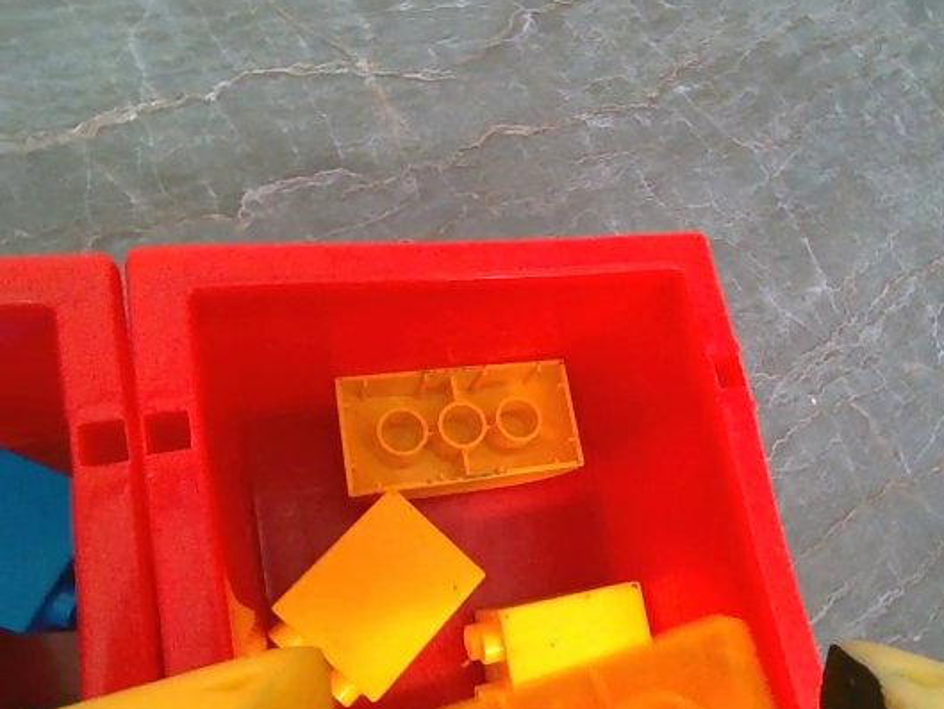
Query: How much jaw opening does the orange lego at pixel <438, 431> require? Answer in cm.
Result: Around 3.3 cm, I'd say.
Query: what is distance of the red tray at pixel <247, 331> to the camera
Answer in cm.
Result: About 13.6 cm.
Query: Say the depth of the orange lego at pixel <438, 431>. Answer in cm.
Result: Estimated at 18.3 cm.
